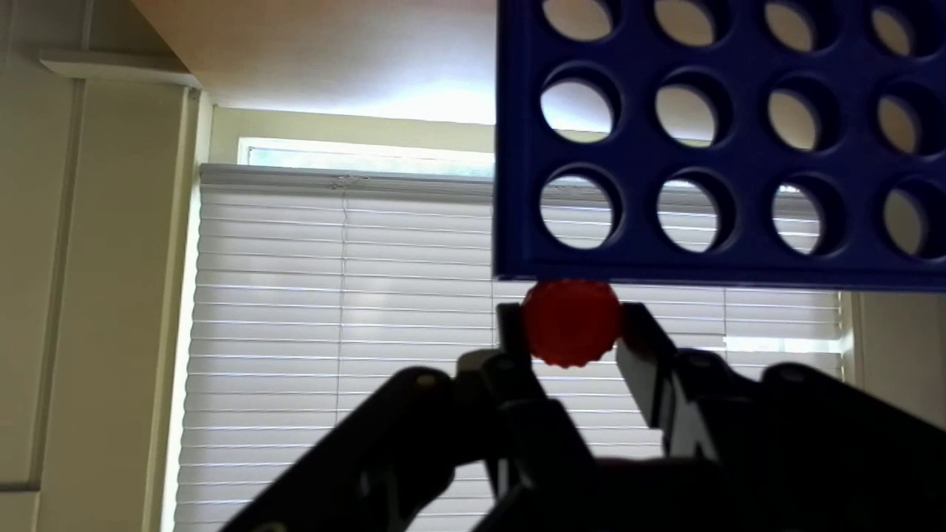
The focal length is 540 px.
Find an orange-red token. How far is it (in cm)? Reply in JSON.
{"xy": [570, 305], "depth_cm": 16.0}
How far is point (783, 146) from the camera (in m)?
0.166
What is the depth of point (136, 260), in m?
0.647
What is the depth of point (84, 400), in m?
0.625
